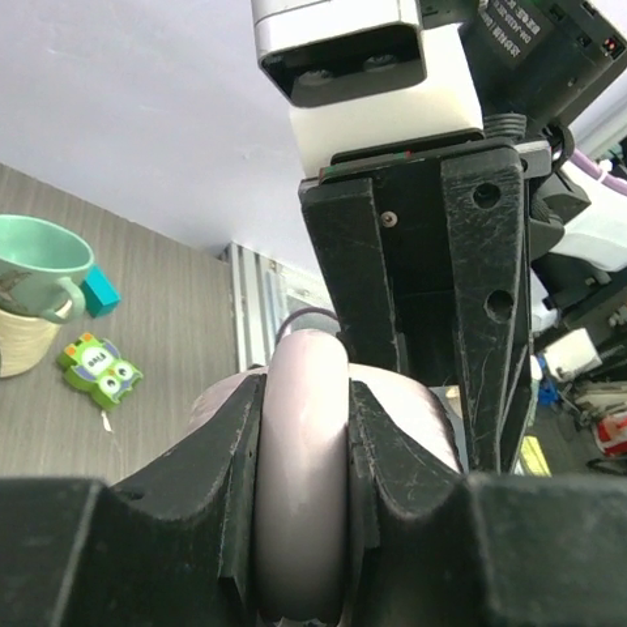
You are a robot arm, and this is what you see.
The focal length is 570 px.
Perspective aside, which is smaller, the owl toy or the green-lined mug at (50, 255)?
the owl toy
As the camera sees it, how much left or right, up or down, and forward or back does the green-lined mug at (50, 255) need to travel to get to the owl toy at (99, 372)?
right: 0.8 inches, down: 4.1 inches and forward: 2.3 inches
